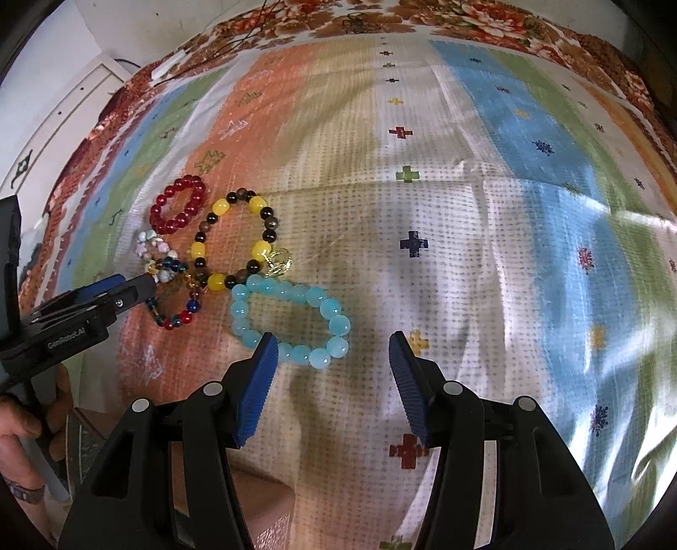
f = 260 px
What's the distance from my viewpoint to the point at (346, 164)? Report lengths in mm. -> 186 millimetres
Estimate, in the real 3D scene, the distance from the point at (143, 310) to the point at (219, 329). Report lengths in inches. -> 3.5 inches
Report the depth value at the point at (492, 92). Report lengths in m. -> 0.208 metres
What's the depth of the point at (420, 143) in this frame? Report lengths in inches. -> 7.2 inches
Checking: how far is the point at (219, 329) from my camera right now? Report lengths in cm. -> 15.6 centimetres
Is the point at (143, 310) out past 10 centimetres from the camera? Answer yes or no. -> yes
